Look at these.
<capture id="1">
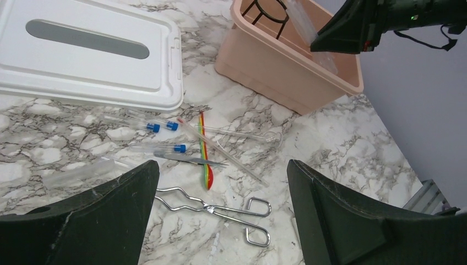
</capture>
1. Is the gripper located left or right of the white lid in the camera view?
right
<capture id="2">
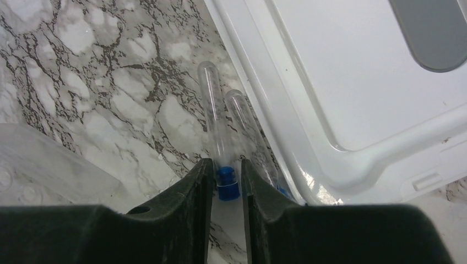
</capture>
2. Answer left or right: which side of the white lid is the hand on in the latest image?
left
